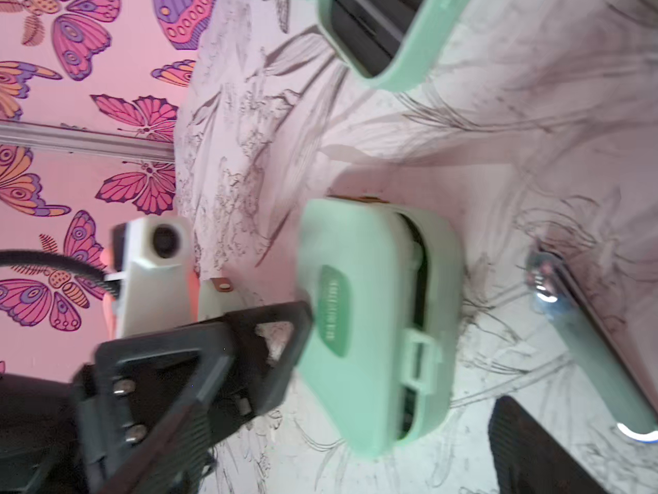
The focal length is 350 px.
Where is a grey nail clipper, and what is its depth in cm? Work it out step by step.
Position in the image: (563, 303)
Edges: (573, 356), (607, 335)
Span in pixels = √((607 − 573)² + (356 − 335)²) = 40 px
Physical span ≈ 1.2 cm
Depth = focal length × physical span / span in pixels = 350 × 1.2 / 40 = 10.5 cm
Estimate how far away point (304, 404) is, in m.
0.274
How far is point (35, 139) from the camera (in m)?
0.671
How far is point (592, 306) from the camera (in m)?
0.113
